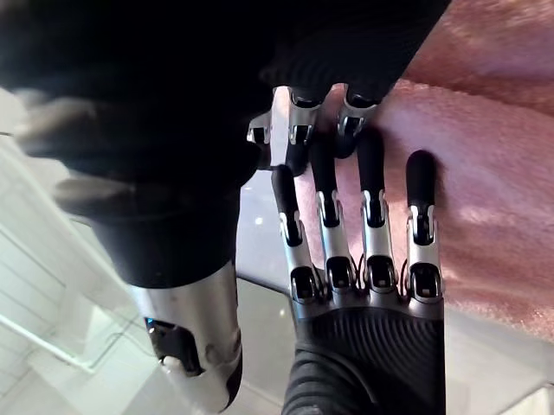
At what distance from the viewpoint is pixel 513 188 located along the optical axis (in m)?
0.141

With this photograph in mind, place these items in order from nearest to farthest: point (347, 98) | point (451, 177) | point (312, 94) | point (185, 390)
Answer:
point (185, 390), point (312, 94), point (347, 98), point (451, 177)

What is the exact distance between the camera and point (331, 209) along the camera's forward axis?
16.4 cm

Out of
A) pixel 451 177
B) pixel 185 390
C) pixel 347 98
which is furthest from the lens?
pixel 451 177

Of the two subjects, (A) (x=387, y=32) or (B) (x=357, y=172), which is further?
(B) (x=357, y=172)

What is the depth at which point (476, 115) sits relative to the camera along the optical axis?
0.136 metres

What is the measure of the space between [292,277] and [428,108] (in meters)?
0.121

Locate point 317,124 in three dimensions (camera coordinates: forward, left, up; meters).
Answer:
(0.149, -0.026, 0.053)

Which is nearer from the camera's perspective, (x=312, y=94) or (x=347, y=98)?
(x=312, y=94)

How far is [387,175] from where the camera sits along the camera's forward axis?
168mm

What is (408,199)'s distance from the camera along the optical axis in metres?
0.153

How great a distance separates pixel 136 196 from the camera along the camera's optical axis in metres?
0.058

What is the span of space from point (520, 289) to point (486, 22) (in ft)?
0.502

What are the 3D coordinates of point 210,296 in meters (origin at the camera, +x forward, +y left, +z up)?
(0.076, 0.017, -0.023)

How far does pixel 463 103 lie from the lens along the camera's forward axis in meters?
0.136

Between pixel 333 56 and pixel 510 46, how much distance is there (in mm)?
114

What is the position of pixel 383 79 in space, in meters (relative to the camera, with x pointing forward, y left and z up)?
(0.078, -0.034, 0.041)

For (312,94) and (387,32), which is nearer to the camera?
(387,32)

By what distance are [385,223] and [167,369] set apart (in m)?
0.137

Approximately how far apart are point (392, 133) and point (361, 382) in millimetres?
138

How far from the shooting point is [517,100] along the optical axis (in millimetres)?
128

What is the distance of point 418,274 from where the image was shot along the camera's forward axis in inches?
5.55
